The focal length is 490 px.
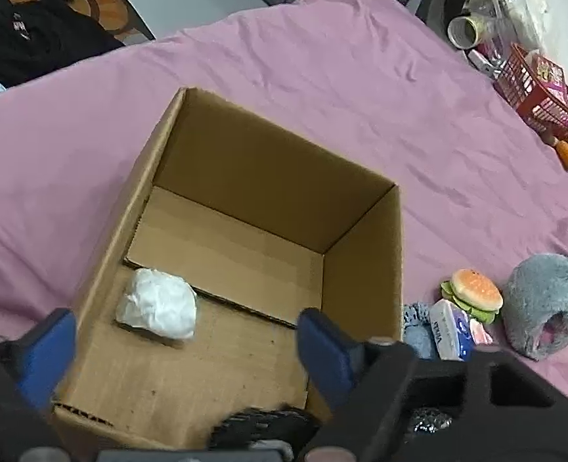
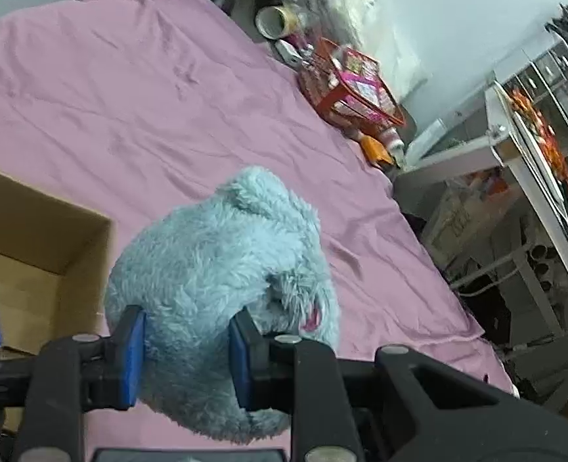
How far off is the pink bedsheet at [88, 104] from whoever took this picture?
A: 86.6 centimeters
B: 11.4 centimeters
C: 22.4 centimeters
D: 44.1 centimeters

D

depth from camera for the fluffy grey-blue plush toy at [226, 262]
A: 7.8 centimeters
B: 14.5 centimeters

B

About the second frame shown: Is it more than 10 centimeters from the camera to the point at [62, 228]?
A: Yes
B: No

A

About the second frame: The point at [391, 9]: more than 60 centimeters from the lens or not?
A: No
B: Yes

B

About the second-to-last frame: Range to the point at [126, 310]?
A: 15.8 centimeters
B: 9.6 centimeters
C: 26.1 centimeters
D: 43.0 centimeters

C

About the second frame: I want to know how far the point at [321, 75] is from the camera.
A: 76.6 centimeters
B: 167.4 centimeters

A

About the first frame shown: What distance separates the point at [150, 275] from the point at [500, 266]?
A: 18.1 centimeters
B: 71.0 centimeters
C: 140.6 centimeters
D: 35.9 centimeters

D

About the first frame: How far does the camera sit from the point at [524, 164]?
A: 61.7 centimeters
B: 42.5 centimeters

A

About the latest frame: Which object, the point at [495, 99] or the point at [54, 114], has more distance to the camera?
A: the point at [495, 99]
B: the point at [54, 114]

A

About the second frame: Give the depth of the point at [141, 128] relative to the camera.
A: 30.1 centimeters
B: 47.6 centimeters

B

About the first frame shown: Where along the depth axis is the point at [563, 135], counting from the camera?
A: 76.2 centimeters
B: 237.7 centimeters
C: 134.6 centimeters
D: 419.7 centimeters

A

